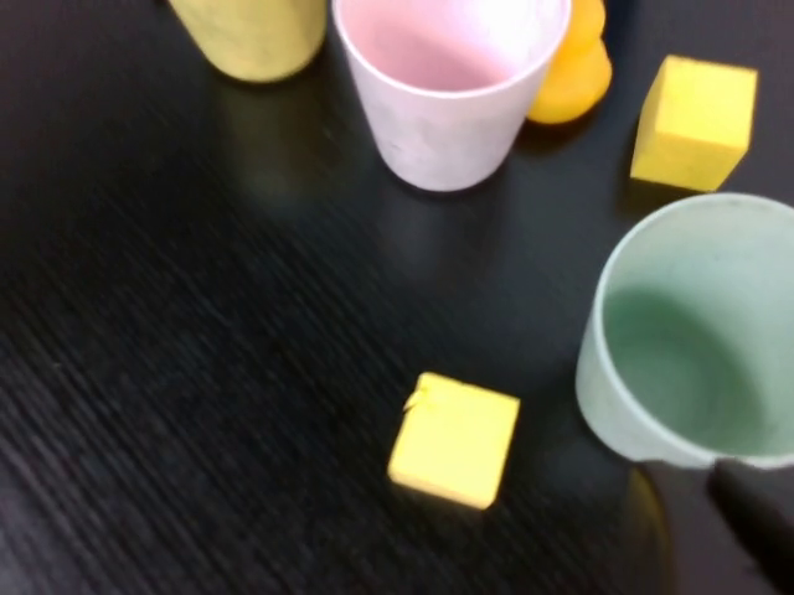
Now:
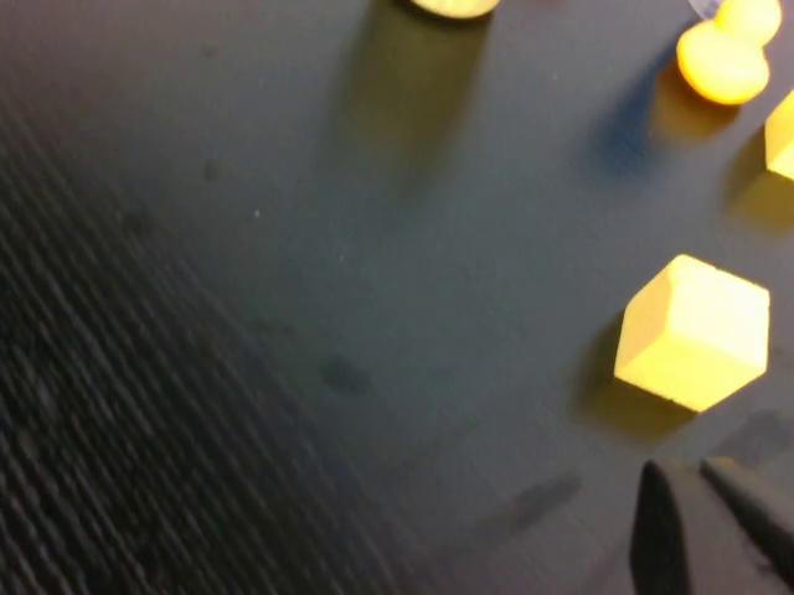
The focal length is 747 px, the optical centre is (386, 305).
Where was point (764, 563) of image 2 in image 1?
on the gripper
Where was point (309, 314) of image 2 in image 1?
[122, 487]
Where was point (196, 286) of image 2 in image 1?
[25, 478]
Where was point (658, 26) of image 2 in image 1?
hidden
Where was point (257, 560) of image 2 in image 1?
out of view
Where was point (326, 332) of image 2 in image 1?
[137, 504]
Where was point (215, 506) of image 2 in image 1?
out of view
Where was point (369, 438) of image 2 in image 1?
out of view
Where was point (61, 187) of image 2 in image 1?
out of view
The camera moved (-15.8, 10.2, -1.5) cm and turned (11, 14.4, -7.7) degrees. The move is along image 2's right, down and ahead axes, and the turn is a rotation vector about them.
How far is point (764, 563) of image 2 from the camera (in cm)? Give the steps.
In image 1: it moves with the camera, so can't triangulate
Depth ≈ 8.6 cm
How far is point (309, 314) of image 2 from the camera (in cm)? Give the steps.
In image 1: (122, 487)
Lens distortion: small
Corrected for the turn = (122, 487) rotated by (-11, -14.4, 7.7) degrees = (-184, 628)
Parallax in x = -184 - 309 = -493 px
Pixels from centre = -184 - 386 = -570 px
Depth = (focal length × move right - pixels from centre × move ahead) / parallax = (747 × (-15.8) - (-570) × (-1.5)) / (-493) = (-11802.6 - 855) / (-493) = -12657.6 / (-493) = 25.7 cm
